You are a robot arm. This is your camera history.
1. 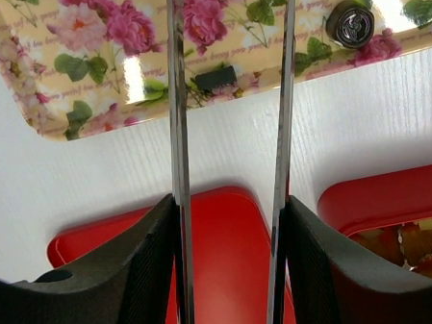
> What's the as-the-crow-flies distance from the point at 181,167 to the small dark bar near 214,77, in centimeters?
approx. 7.5 cm
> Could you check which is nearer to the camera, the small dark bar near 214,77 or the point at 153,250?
the point at 153,250
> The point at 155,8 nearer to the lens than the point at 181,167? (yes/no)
yes
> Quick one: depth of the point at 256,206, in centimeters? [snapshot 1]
approx. 29.0 cm
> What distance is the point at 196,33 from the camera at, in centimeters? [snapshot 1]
approx. 24.3 cm
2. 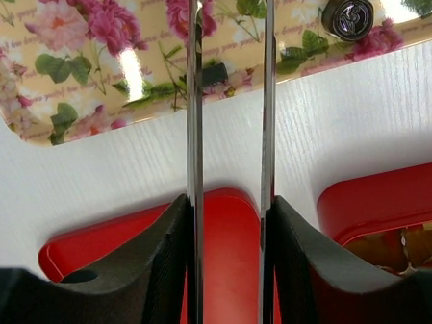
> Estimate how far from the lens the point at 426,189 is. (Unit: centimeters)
approx. 23.0 cm
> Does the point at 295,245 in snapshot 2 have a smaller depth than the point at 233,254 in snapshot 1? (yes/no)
yes
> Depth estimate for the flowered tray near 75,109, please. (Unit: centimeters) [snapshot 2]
approx. 26.1 cm
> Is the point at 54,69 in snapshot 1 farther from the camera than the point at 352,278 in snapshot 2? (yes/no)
yes
